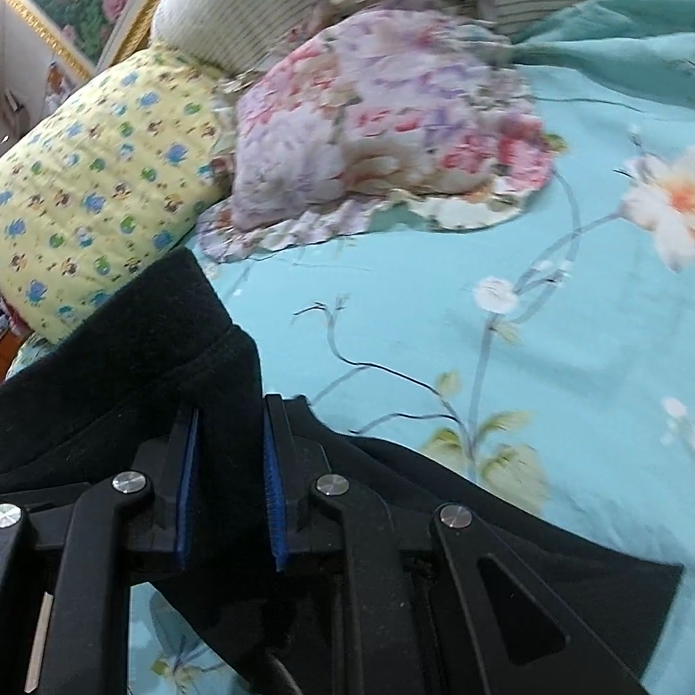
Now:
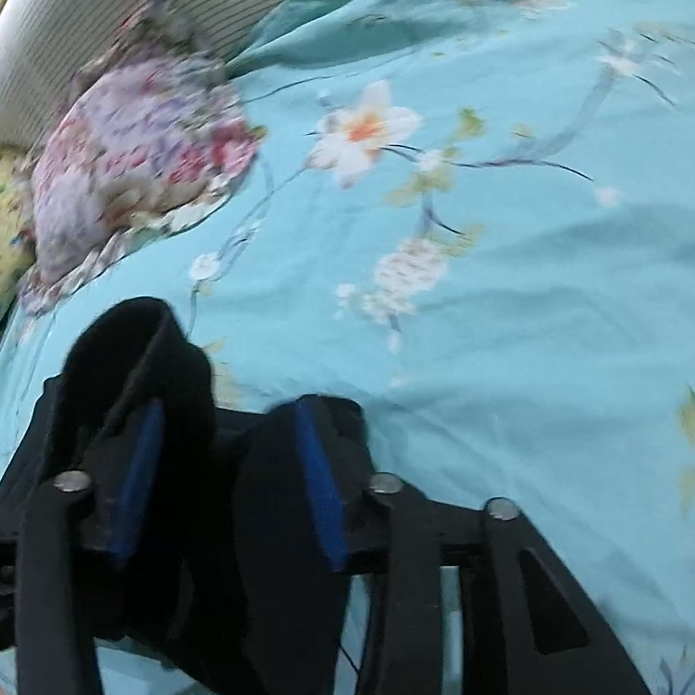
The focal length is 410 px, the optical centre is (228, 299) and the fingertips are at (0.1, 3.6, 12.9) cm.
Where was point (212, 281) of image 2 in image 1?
[512, 322]
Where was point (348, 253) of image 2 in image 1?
[675, 356]
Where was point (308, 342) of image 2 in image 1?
[632, 459]
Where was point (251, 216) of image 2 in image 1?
[556, 251]
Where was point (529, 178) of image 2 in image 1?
out of view
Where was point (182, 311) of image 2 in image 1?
[468, 347]
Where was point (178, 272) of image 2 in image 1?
[458, 288]
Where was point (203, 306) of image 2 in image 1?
[503, 356]
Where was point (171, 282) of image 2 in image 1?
[449, 298]
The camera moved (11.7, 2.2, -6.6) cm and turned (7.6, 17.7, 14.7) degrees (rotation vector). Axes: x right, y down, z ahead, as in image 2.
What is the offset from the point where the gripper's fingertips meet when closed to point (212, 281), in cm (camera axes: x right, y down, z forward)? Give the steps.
Same point in image 1: (512, 322)
Lens distortion: too large to triangulate
Depth by eye ≈ 31.8 cm
Right of the camera = (x - centre x) * depth / focal length = (212 - 228) * 31.8 / 410 = -1.2 cm
Down from the camera = (y - centre y) * depth / focal length = (281 - 299) * 31.8 / 410 = -1.4 cm
Offset = (right, down, depth) - fingertips = (-1.2, -1.4, 31.8) - (0.1, 3.6, 12.9) = (-1.3, -5.0, 18.9) cm
Would the fingertips close on that exact spot? no
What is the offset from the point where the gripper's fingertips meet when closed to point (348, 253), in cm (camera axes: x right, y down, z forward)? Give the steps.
Same point in image 1: (675, 356)
Lens distortion: too large to triangulate
Depth by eye ≈ 23.2 cm
Right of the camera ≈ 7.0 cm
Down from the camera ≈ -2.7 cm
Offset = (right, down, depth) - fingertips = (7.0, -2.7, 23.2) - (0.1, 3.6, 12.9) = (6.9, -6.3, 10.3) cm
Would the fingertips close on that exact spot? no
